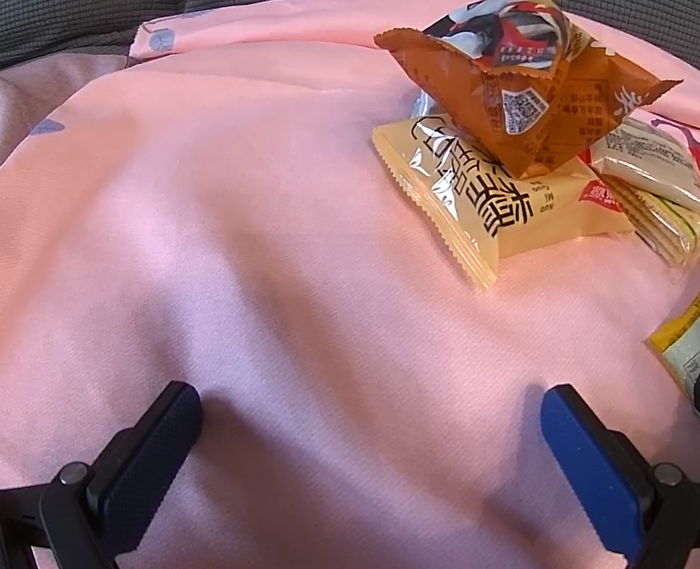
Operator: Pick the nearer of the point at [615, 321] and the point at [577, 59].
Robot: the point at [577, 59]
Operator: Need the farther of the point at [618, 322] and the point at [188, 74] from the camera.
Robot: the point at [188, 74]
Operator: Distance between the point at [618, 322] and the point at [367, 430] please
[cm]
Robot: 9.7 cm
Operator: What's the z-distance of the point at [203, 334] from the camera? [cm]
Robot: 11.6 cm
Operator: What is the true 3D distance from the point at [188, 74] to the point at [577, 59]? [cm]
Robot: 20.1 cm
